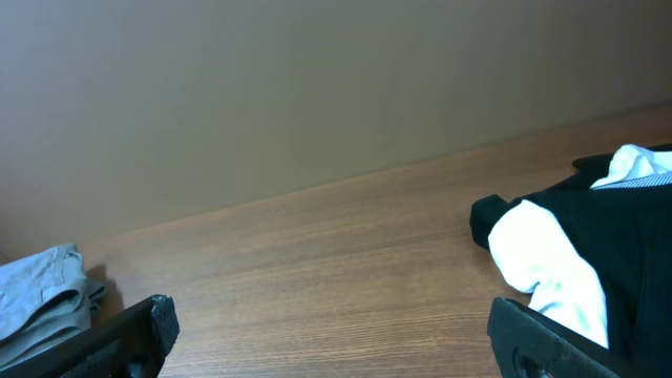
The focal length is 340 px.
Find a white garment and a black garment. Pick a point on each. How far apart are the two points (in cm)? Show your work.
White garment: pixel (544, 269), depth: about 28.3 cm
Black garment: pixel (614, 221), depth: about 32.0 cm
Offset in the image plane: about 9.8 cm
Depth offset = 32.0 - 28.3 = 3.7 cm
Straight-line distance = sqrt(offset in the image plane^2 + depth offset^2) = sqrt(9.8^2 + 3.7^2) = 10.5 cm
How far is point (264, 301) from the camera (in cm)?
40.5
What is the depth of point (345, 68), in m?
0.543
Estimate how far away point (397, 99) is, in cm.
55.9
